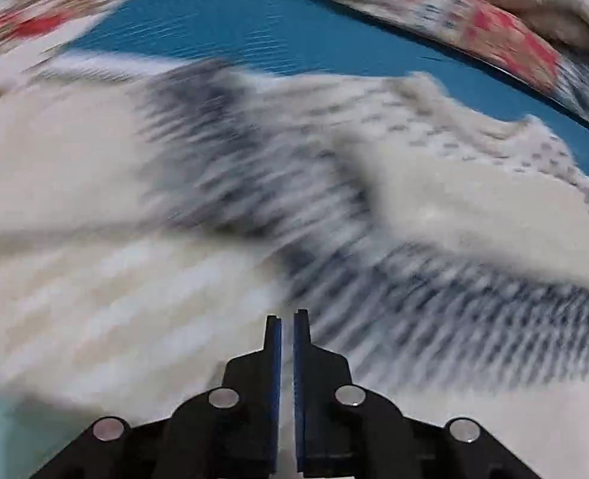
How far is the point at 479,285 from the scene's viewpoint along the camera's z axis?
9.00 inches

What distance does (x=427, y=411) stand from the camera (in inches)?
6.46

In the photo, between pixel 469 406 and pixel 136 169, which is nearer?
pixel 469 406

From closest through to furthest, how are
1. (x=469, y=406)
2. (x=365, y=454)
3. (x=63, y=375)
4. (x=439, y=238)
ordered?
(x=365, y=454), (x=63, y=375), (x=469, y=406), (x=439, y=238)

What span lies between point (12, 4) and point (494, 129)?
0.72 metres

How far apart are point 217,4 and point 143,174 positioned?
0.35m

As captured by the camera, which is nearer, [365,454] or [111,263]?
[365,454]

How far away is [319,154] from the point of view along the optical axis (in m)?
0.26

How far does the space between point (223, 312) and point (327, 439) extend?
106mm

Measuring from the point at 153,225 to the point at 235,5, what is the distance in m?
0.39

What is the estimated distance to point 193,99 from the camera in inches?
10.33

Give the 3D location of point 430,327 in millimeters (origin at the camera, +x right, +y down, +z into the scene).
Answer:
(79, 51, 198)

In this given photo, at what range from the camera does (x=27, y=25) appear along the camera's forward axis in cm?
32.1

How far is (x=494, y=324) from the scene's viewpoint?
8.32 inches

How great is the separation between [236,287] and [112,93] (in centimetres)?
19.4

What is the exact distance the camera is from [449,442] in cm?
6.4

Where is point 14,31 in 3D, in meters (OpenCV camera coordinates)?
(-0.354, -0.264, 0.310)

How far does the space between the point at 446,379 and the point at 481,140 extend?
290mm

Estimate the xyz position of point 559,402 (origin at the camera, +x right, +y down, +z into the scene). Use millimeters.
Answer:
(178, 109, 180)

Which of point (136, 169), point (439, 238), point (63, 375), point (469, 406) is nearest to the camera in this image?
point (63, 375)

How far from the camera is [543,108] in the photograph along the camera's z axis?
525 millimetres

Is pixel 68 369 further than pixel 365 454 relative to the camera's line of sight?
Yes

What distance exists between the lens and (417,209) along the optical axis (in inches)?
10.20
